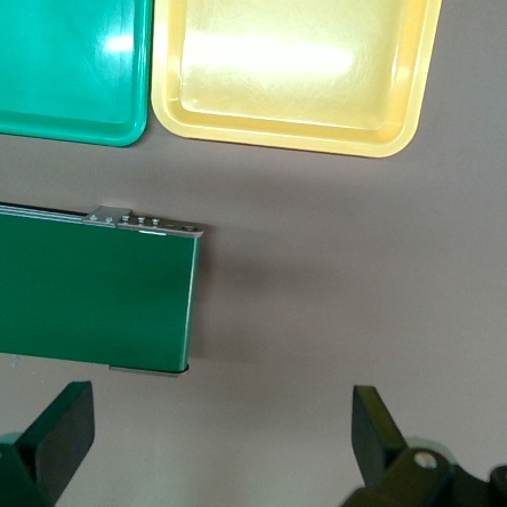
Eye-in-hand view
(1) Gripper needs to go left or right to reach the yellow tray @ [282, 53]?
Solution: Right
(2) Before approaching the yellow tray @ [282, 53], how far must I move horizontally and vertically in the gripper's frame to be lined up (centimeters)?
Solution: Right: 4.0 cm; up: 20.9 cm
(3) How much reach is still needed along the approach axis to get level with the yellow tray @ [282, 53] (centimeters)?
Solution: 30.7 cm
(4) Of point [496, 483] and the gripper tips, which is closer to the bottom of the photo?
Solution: Point [496, 483]
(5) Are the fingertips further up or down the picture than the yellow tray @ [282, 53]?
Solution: Down
